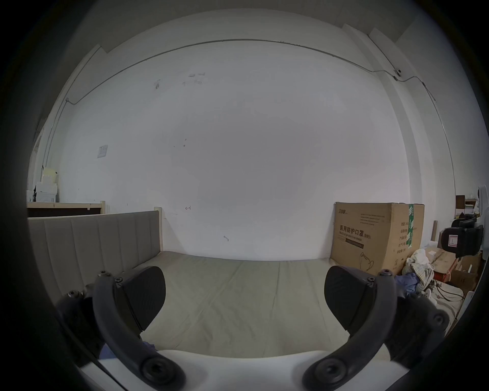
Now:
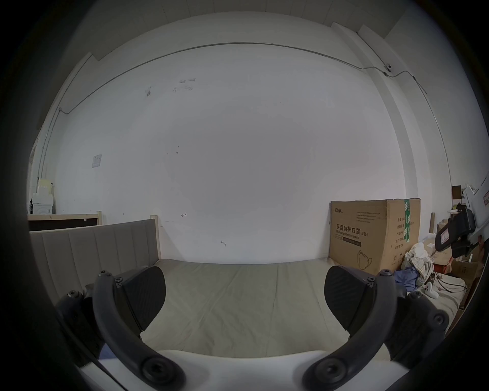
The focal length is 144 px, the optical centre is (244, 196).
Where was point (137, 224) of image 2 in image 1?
[141, 214]
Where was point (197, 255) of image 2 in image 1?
[199, 249]
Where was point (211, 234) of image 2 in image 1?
[214, 228]
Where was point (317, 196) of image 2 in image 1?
[322, 196]
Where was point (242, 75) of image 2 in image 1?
[252, 71]
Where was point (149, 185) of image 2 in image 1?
[154, 177]
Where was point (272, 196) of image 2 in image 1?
[278, 193]
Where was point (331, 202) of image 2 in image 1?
[335, 203]
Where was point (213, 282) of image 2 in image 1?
[214, 277]
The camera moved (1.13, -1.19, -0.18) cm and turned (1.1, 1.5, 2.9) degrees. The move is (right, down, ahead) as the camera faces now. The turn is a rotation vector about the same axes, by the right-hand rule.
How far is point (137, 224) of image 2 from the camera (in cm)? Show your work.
Same point in image 1: (141, 214)
Lens distortion: too large to triangulate
Estimated depth ≈ 83.3 cm
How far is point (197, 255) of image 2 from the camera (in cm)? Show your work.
Same point in image 1: (199, 249)
Lens distortion: too large to triangulate
Estimated depth ≈ 110.2 cm
